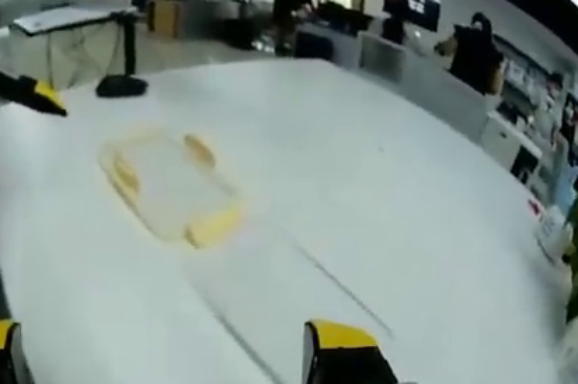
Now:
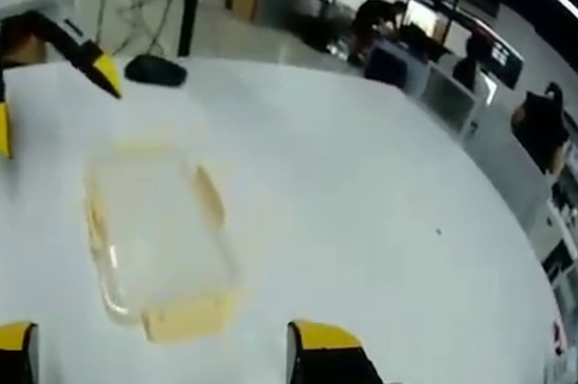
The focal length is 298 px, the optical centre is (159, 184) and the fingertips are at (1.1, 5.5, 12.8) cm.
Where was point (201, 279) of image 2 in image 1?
[213, 203]
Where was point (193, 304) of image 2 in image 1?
[214, 217]
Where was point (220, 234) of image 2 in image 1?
[216, 174]
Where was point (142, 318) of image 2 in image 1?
[184, 233]
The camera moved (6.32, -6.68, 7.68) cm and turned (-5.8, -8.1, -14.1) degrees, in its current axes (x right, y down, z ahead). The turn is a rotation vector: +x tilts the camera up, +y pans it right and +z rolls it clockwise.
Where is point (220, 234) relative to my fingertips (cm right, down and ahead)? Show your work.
Match in image 1: (216, 174)
Lens distortion: small
Without the rotation = (216, 174) rotated by (5.8, 8.1, 14.1) degrees = (266, 163)
Shift in y = 163 - 234 = -71 px
Pixels from centre = 163 - 184 = -21 px
Depth = (focal length * move down - pixels from centre * move ahead) / shift = (298 * (-6.68) - (-21) * 7.68) / (-71) = (-1990.64 - (-161.28)) / (-71) = -1829.36 / (-71) = 25.8 cm
Right of the camera: about 5.5 cm
Down from the camera: about 4.5 cm
From the fingertips = (right, down, depth) - fingertips = (5.5, 4.5, 25.8) - (1.1, 5.5, 12.8) = (4.4, -1.0, 13.0) cm
Would closing now pinch that exact spot? no
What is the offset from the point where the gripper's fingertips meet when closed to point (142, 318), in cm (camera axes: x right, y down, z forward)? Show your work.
Match in image 1: (184, 233)
Lens distortion: too large to triangulate
Estimated depth: about 19.5 cm
Right of the camera: about -1.2 cm
Down from the camera: about 9.5 cm
From the fingertips = (right, down, depth) - fingertips = (-1.2, 9.5, 19.5) - (1.1, 5.5, 12.8) = (-2.3, 4.0, 6.7) cm
Would closing now pinch that exact spot? no
